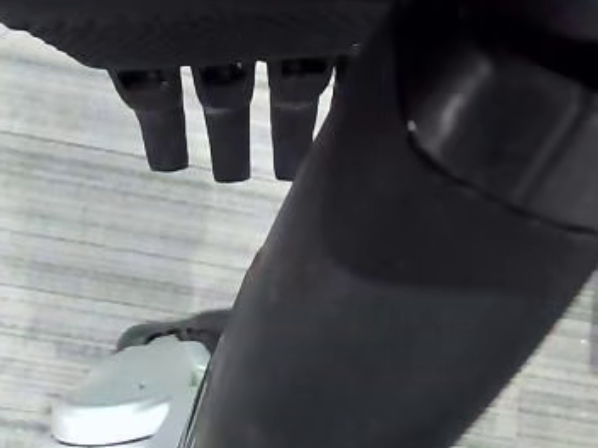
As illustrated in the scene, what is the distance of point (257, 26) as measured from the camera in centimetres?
7.0

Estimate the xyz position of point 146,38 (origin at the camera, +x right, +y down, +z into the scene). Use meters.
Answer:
(-0.023, -0.028, 0.074)

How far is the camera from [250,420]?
0.085 meters

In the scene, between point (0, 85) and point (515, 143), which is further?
point (0, 85)

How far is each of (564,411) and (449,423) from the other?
28.60 inches

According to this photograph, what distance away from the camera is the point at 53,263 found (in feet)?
1.986

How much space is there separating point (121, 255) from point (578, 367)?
0.603m

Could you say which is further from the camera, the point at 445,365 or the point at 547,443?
the point at 547,443

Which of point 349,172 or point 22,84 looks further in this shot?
point 22,84

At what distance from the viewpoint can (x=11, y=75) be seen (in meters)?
0.613

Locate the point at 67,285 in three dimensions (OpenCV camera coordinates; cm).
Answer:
(-27.9, 7.5, 60.6)

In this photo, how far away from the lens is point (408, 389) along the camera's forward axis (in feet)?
0.224

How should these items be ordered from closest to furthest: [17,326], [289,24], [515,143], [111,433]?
[515,143] < [289,24] < [111,433] < [17,326]

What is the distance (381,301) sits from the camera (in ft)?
0.203

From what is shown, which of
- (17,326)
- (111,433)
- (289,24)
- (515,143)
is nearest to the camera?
(515,143)

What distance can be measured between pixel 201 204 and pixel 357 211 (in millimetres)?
592

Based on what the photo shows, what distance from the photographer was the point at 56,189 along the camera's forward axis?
612mm

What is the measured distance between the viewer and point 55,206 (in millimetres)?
611

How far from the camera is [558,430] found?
2.264ft

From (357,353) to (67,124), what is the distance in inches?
25.28

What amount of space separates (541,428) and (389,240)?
740 mm

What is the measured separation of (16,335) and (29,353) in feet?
0.090

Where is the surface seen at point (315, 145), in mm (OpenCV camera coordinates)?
(2, -10, 65)
